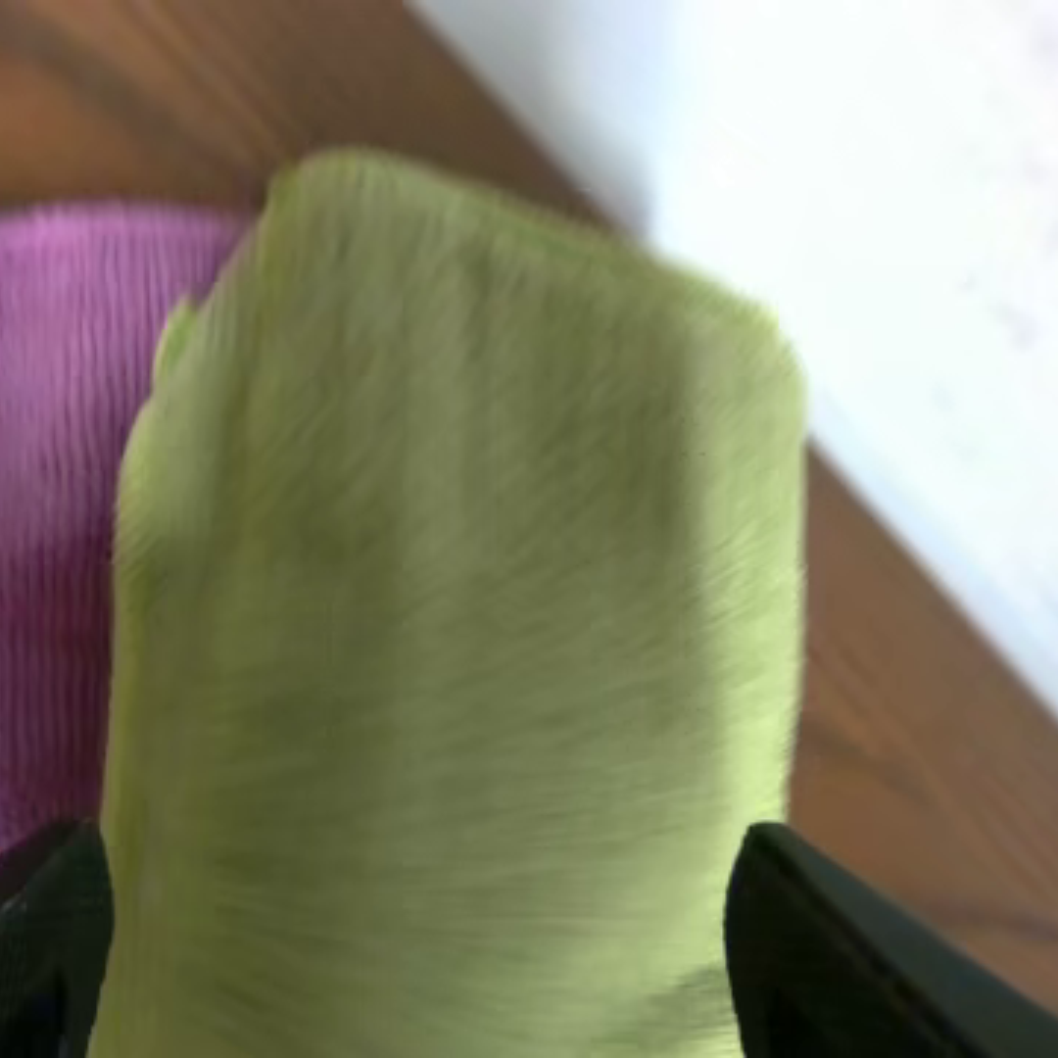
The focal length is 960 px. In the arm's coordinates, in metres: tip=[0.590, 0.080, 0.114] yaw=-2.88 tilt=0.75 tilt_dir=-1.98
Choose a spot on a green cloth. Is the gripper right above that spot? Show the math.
Green cloth: pixel (456, 512)
Spot straight below the gripper: (220, 789)
Offset right in the image ≈ 0.038 m
Offset up in the image ≈ 0.044 m
Image right, in the arm's axes = (cos(yaw), sin(yaw)) = (cos(-2.88), sin(-2.88)) = (-0.966, -0.259)
Image up, in the arm's axes = (-sin(yaw), cos(yaw)) = (0.259, -0.966)
Move = offset right × image right + offset up × image up = 0.038 × (-0.966, -0.259) + 0.044 × (0.259, -0.966) = (-0.025, -0.052) m
Goal = tip + move = (0.590, 0.080) + (-0.025, -0.052) = (0.565, 0.028) m
Length of the move = √((-0.025)² + (-0.052)²) = 0.058 m
Lined up (within 0.02 m)? 0.058 ≥ 0.02, so no
